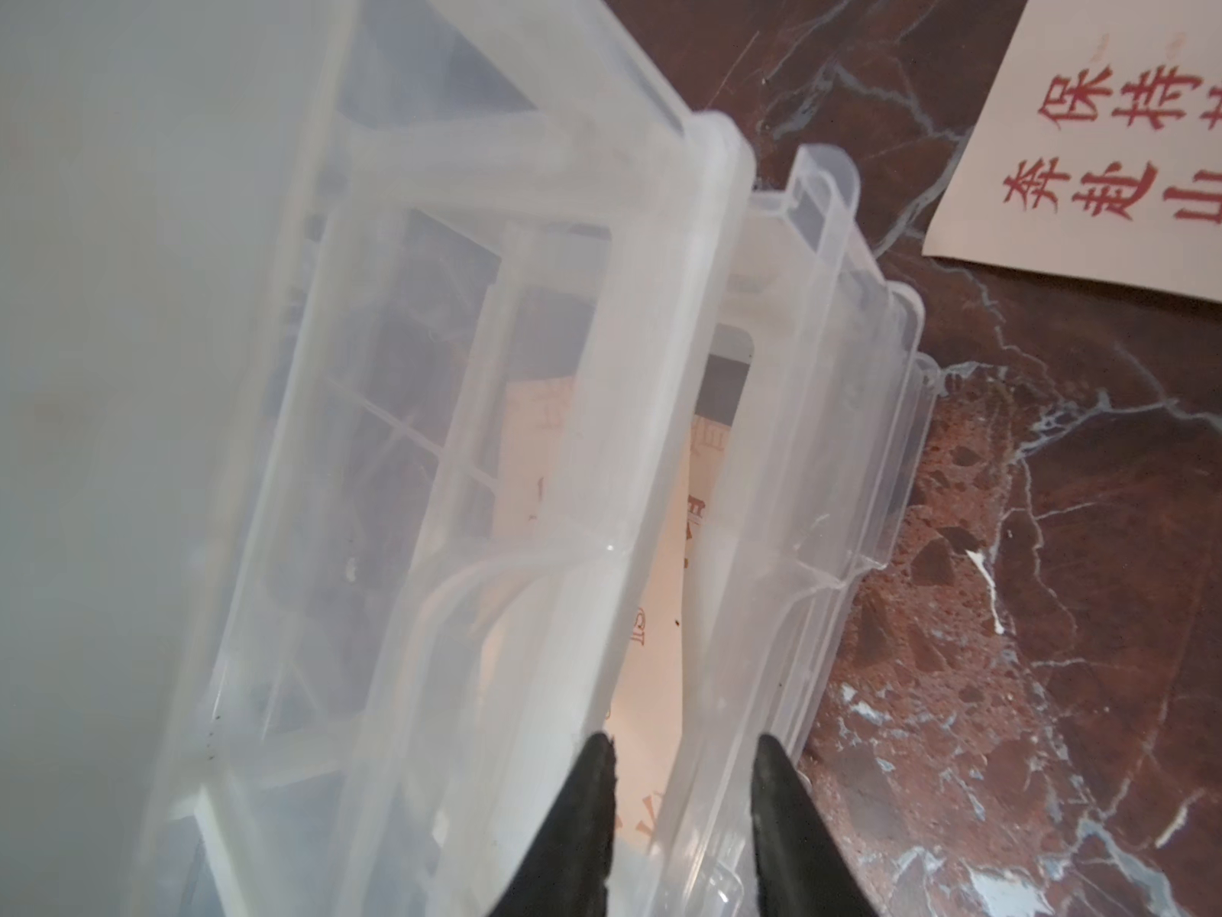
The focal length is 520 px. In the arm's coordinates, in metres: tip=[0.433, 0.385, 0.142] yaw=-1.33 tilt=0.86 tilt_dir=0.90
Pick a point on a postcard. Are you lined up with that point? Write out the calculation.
Postcard: at (1199, 182)
Spot straight below the gripper: (873, 657)
Gap right in the picture ≈ 0.106 m
Gap up in the picture ≈ 0.142 m
Picture right, in the arm's axes = (cos(yaw), sin(yaw)) = (cos(-1.33), sin(-1.33)) = (0.238, -0.971)
Picture up, in the arm's axes = (-sin(yaw), cos(yaw)) = (0.971, 0.238)
Move = gap right * picture right + gap up * picture up = 0.106 * (0.238, -0.971) + 0.142 * (0.971, 0.238) = (0.163, -0.069) m
Target = tip + move = (0.433, 0.385) + (0.163, -0.069) = (0.596, 0.316) m
Distance to move = sqrt(0.163^2 + (-0.069)^2) = 0.177 m
Lined up (within 0.02 m)? 0.177 >= 0.02, so no
